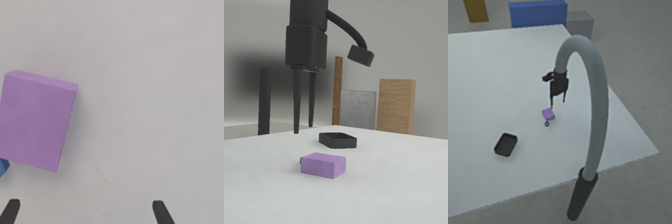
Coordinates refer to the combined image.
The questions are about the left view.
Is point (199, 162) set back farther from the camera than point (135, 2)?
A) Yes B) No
A) Yes
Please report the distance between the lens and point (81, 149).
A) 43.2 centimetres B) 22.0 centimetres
B) 22.0 centimetres
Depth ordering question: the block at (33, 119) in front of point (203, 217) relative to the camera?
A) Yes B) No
A) Yes
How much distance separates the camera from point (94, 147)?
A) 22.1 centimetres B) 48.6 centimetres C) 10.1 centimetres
A) 22.1 centimetres
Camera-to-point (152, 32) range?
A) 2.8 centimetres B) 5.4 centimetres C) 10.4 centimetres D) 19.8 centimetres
D) 19.8 centimetres
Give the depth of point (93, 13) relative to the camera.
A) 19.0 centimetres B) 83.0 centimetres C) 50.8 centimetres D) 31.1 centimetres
A) 19.0 centimetres
